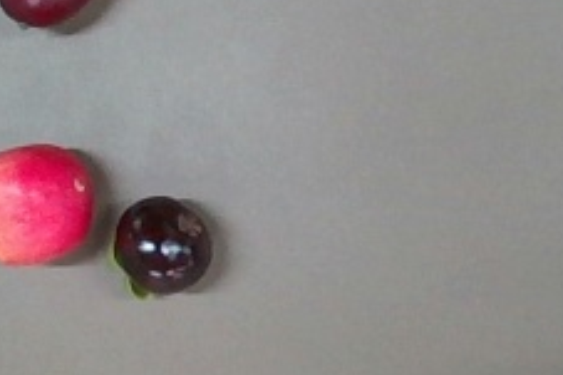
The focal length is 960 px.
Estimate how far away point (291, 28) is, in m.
0.609
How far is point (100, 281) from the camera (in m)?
0.636
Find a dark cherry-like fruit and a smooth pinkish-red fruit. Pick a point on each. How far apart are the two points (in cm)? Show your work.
Dark cherry-like fruit: at (162, 234), depth: about 58.0 cm
Smooth pinkish-red fruit: at (23, 214), depth: about 56.8 cm
Difference in the image plane: about 8.1 cm
Depth difference = 58.0 - 56.8 = 1.2 cm
Total distance = sqrt(difference in the image plane^2 + depth difference^2) = sqrt(8.1^2 + 1.2^2) = 8.2 cm
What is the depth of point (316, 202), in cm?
61.9
